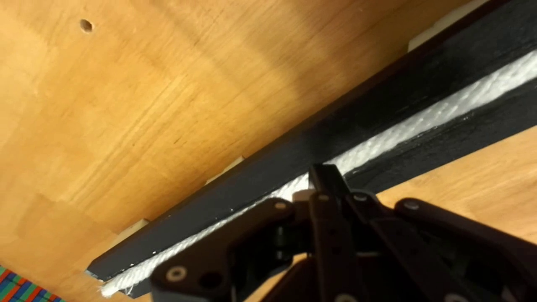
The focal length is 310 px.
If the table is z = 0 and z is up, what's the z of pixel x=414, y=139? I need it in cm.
5.9cm.
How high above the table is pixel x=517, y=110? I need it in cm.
6.1cm.
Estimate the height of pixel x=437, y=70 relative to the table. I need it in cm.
5.7cm.
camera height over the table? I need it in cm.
21.2cm.
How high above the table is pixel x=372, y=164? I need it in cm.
5.8cm.
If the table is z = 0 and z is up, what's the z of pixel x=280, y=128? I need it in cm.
0.0cm.
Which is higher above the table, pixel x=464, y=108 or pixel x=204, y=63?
Pixel x=464, y=108.
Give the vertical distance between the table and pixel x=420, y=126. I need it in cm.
5.9cm.
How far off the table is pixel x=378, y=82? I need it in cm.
5.6cm.
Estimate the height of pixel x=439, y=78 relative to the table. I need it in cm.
5.8cm.
